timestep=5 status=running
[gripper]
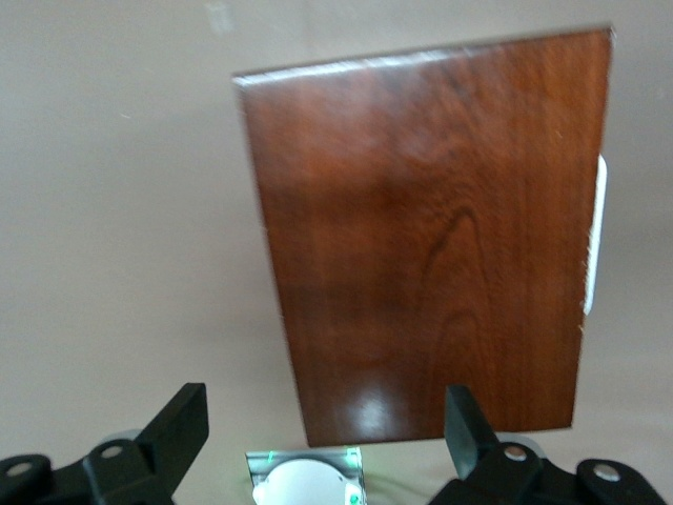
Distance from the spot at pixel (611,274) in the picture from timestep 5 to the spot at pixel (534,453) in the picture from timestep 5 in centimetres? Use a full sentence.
The straight-line distance between the spot at pixel (534,453) in the picture from timestep 5 and the spot at pixel (611,274) in the picture from timestep 5 is 54.4 cm.
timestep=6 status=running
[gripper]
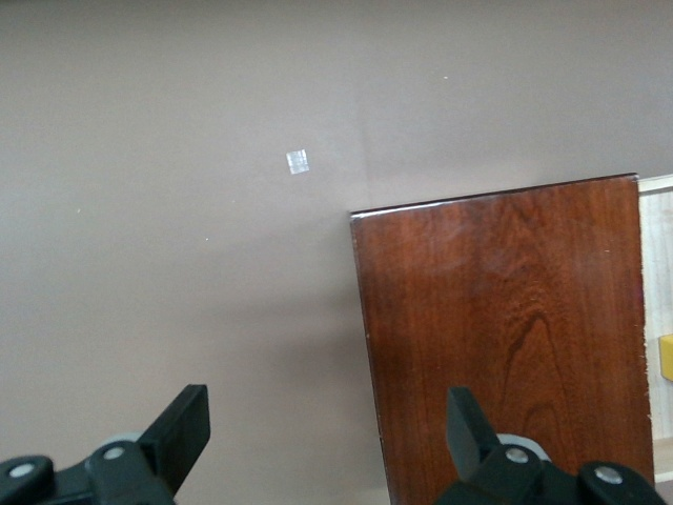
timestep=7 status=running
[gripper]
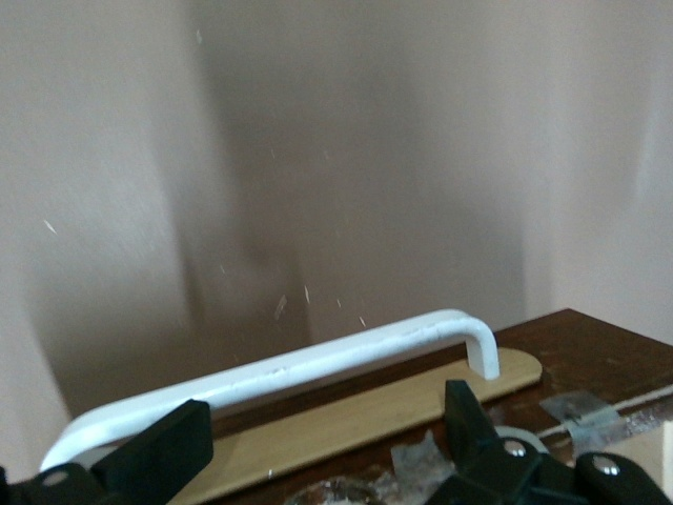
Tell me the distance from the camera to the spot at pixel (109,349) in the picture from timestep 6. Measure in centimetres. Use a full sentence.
The depth at the spot at pixel (109,349) in the picture from timestep 6 is 58.5 cm.
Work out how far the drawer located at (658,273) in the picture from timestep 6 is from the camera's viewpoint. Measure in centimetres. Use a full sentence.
The drawer located at (658,273) in the picture from timestep 6 is at a depth of 49.6 cm.
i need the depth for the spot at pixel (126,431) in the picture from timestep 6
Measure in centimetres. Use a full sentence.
By my estimate, the spot at pixel (126,431) in the picture from timestep 6 is 59.9 cm from the camera.
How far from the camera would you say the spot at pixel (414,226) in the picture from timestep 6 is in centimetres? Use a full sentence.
The picture puts the spot at pixel (414,226) in the picture from timestep 6 at a depth of 36.0 cm.
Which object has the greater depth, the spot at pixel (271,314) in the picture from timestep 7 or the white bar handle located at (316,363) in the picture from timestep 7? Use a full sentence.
Between the spot at pixel (271,314) in the picture from timestep 7 and the white bar handle located at (316,363) in the picture from timestep 7, the greater distance from the camera belongs to the spot at pixel (271,314) in the picture from timestep 7.
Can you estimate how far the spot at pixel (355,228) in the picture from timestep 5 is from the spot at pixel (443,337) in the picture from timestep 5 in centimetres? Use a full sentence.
Taking depth into account, the spot at pixel (443,337) in the picture from timestep 5 and the spot at pixel (355,228) in the picture from timestep 5 are 12.6 cm apart.
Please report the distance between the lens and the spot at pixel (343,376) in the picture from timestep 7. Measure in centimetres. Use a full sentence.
The distance between the lens and the spot at pixel (343,376) in the picture from timestep 7 is 19.6 cm.
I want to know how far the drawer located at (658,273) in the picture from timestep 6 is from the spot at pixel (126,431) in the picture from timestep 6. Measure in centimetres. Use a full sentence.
A string stretched from the drawer located at (658,273) in the picture from timestep 6 to the spot at pixel (126,431) in the picture from timestep 6 would measure 75.2 cm.
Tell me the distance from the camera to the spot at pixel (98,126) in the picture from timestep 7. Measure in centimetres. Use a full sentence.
The distance from the camera to the spot at pixel (98,126) in the picture from timestep 7 is 24.0 cm.
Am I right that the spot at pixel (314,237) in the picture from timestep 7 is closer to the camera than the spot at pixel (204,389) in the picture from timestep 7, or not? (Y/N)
N.
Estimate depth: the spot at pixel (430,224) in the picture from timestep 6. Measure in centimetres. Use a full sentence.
The picture puts the spot at pixel (430,224) in the picture from timestep 6 at a depth of 36.0 cm.
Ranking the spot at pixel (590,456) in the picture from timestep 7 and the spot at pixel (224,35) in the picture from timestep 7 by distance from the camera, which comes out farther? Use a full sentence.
Between the spot at pixel (590,456) in the picture from timestep 7 and the spot at pixel (224,35) in the picture from timestep 7, the object deeper in the scene is the spot at pixel (224,35) in the picture from timestep 7.
